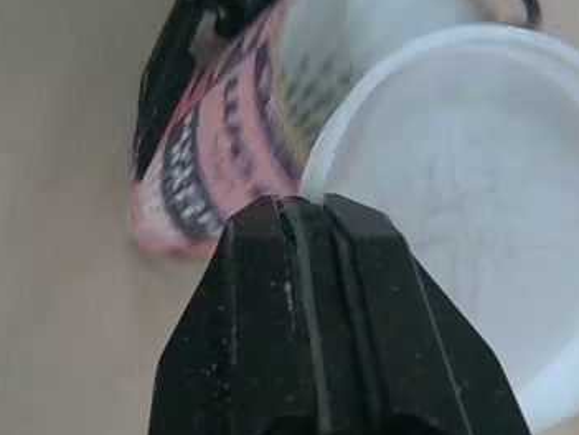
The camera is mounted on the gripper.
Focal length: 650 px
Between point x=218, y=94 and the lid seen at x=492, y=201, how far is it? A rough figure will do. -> roughly 7 centimetres
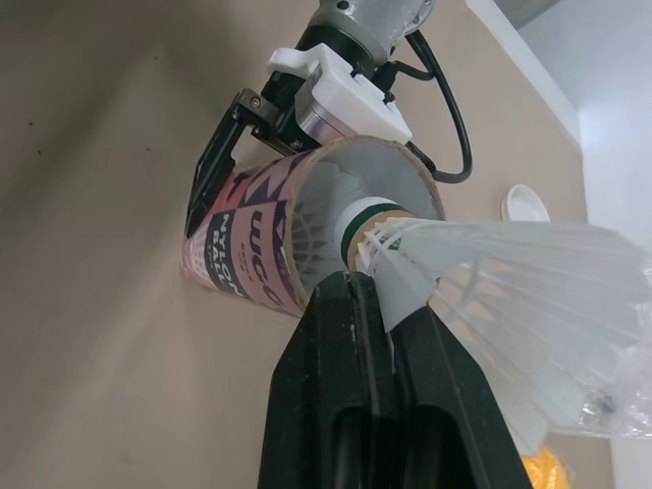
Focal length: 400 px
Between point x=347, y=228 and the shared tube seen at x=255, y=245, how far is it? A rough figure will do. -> roughly 4 centimetres
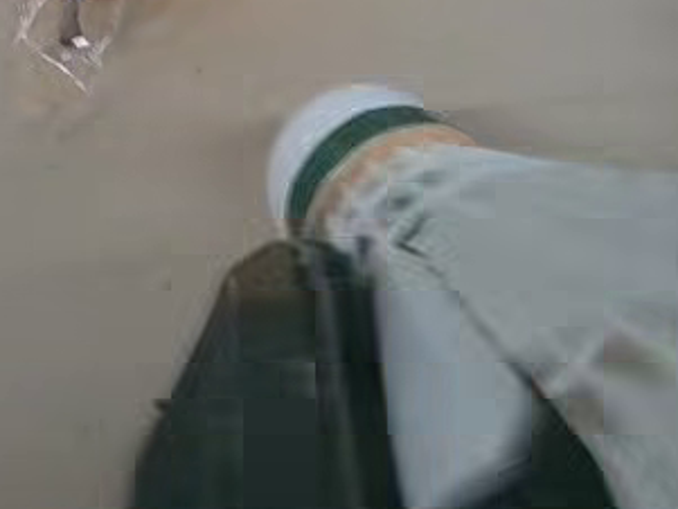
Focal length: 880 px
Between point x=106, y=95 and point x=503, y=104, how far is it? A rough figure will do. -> roughly 7 centimetres
